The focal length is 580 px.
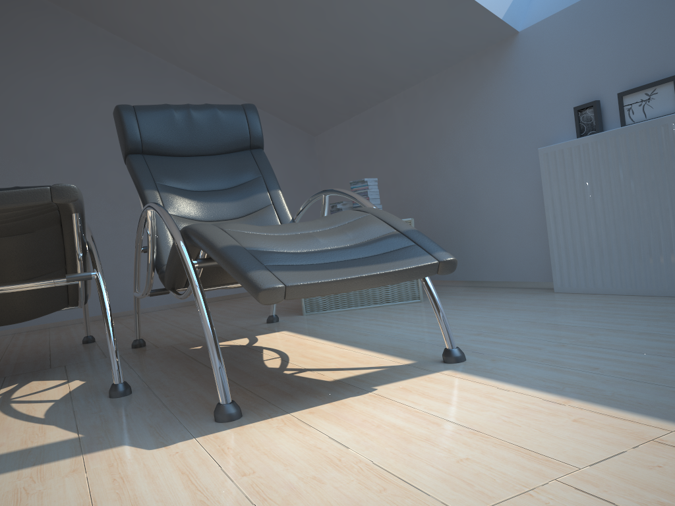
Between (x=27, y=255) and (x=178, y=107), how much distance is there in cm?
117

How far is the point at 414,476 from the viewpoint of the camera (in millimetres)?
1059

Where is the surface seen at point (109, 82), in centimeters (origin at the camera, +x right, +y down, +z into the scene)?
(-199, -149, 511)

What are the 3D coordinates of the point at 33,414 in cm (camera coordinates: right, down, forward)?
(-98, 52, 189)

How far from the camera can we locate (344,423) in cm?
140

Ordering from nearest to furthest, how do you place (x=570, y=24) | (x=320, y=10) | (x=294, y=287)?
(x=294, y=287), (x=570, y=24), (x=320, y=10)

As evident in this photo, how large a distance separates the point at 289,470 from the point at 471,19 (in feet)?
9.88

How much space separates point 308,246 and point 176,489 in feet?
2.78

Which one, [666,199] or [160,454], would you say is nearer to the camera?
[160,454]

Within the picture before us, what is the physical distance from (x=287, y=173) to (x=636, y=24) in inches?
143

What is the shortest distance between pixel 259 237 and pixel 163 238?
0.93 meters

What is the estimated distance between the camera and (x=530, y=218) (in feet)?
11.4

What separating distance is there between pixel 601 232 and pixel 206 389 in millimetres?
2071

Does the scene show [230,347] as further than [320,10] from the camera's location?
No

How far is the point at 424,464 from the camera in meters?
1.11

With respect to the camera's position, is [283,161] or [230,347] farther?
[283,161]

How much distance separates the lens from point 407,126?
4.49m

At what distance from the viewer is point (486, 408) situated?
1.39 m

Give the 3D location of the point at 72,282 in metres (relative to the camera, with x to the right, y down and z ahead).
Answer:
(-1.03, 0.11, 2.28)

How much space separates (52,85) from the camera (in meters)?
4.91

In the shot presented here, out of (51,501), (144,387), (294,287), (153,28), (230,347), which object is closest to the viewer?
(51,501)

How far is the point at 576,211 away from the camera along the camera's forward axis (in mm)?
3027

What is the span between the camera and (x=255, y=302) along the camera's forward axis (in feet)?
15.9
